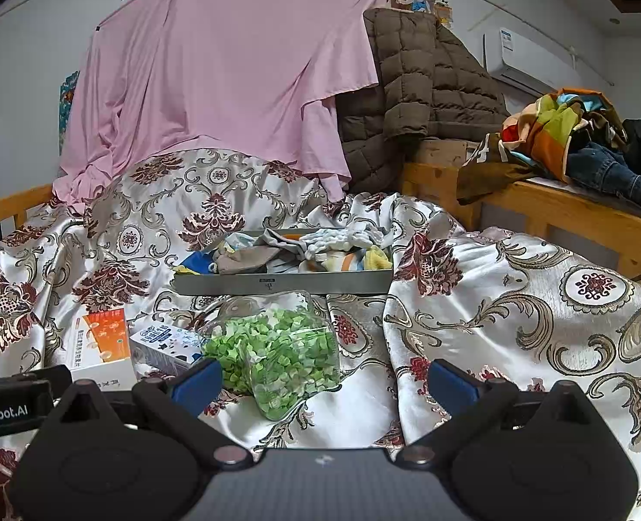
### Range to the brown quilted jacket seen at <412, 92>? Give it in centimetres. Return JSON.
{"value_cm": 74.3}

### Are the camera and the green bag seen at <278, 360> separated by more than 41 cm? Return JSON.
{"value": false}

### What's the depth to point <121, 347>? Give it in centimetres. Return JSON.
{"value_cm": 28.1}

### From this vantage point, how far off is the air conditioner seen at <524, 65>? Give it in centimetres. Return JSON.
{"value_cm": 122.4}

